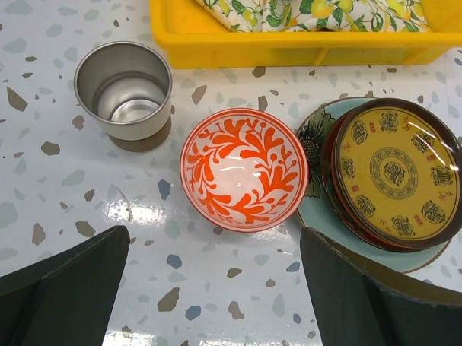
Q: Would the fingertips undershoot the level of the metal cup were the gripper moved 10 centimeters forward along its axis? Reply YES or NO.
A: YES
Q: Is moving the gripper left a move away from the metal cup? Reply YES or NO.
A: NO
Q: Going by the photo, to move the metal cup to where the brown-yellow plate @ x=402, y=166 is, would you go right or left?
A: Right
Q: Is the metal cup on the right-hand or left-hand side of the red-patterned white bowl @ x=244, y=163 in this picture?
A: Left
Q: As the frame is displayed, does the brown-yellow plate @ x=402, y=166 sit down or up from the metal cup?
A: Down
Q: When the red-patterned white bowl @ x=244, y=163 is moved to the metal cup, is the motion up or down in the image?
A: Up
